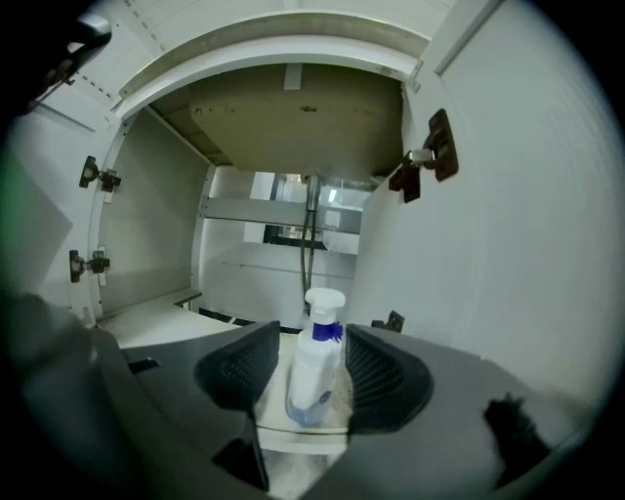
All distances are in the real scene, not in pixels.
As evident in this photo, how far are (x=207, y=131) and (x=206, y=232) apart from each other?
445 millimetres

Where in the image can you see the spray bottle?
(314,368)

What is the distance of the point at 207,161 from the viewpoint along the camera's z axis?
18.23 inches

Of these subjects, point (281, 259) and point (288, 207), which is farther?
point (281, 259)

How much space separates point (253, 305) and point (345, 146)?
2.073ft

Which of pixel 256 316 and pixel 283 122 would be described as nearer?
pixel 283 122

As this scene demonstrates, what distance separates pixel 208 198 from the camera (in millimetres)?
515

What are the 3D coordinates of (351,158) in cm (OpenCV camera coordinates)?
(7.8, -20.8, 29.2)

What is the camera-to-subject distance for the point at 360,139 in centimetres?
22.8

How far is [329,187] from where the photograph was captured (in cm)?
85.4

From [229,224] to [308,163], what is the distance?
41.6cm

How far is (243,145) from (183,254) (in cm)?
44.7

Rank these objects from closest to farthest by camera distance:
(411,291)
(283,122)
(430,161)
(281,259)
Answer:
(430,161) → (411,291) → (283,122) → (281,259)

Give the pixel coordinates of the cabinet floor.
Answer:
(156, 314)

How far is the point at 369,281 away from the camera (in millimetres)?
237

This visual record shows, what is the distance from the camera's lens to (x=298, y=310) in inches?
22.94

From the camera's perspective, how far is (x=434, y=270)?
0.09 meters

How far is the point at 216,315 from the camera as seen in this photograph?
0.57 m

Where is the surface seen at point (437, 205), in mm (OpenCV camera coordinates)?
(93, -35, 91)
